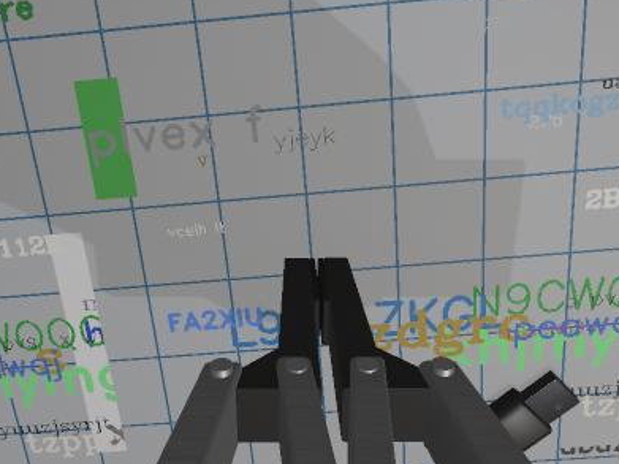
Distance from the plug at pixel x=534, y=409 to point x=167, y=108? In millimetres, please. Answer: 140
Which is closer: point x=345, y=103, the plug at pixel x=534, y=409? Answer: point x=345, y=103
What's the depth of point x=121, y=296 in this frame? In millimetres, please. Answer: 193
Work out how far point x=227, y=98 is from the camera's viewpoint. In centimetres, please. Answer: 17.1
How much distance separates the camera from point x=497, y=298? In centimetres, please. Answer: 19.8
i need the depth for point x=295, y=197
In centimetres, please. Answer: 18.3
